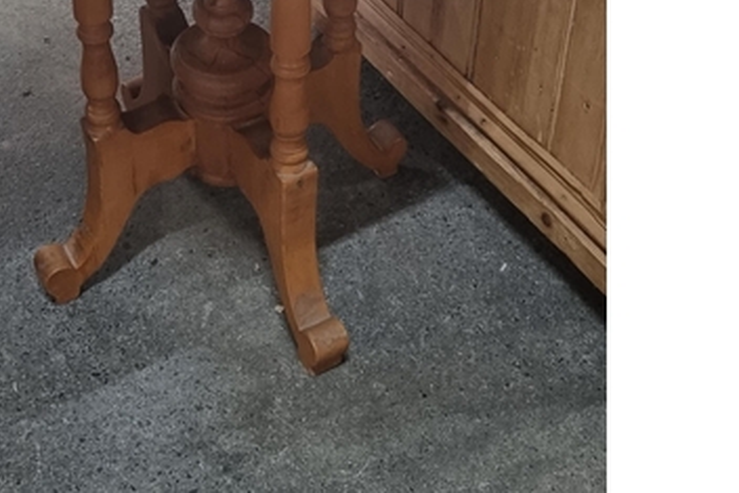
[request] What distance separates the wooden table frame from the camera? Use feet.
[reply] 6.0
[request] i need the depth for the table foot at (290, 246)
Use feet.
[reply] 5.8
